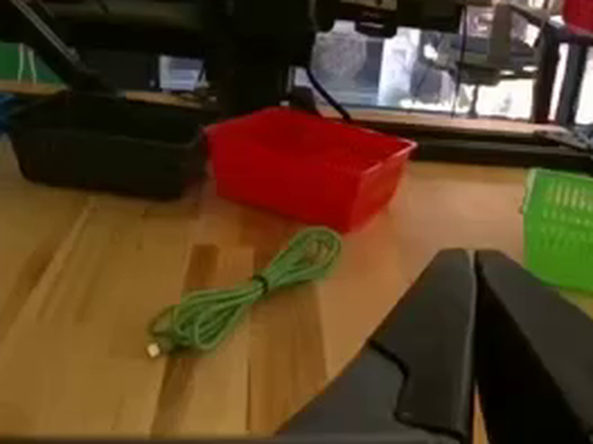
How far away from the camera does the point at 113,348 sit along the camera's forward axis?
0.436 metres

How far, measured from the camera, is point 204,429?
38.0 centimetres

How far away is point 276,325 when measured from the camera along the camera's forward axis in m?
0.466

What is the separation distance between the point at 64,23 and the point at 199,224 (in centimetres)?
60.4

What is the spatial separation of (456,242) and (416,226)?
4.0 centimetres

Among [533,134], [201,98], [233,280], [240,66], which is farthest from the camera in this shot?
[201,98]

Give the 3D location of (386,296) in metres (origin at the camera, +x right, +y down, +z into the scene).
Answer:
(0.064, 0.051, 0.509)

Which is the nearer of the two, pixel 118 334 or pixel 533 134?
pixel 118 334

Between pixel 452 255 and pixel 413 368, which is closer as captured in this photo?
pixel 413 368

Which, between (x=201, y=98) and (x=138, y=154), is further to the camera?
(x=201, y=98)

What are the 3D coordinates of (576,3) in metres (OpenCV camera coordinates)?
(0.965, -0.754, 2.359)

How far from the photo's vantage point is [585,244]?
50.8 centimetres

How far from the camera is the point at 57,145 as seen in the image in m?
0.617

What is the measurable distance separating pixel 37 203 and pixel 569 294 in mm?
413

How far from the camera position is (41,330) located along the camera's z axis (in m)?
0.449

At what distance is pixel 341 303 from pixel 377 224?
0.454 feet

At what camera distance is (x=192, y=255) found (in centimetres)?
54.2

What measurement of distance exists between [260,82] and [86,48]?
0.446 m

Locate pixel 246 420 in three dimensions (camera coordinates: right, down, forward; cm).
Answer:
(-2.3, 9.9, 38.8)

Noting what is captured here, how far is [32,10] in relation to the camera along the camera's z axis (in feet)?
2.394

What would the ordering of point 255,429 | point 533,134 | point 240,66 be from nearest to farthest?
point 255,429 < point 240,66 < point 533,134

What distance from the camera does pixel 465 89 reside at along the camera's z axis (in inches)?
127.64

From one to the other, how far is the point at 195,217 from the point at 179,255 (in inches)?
2.62
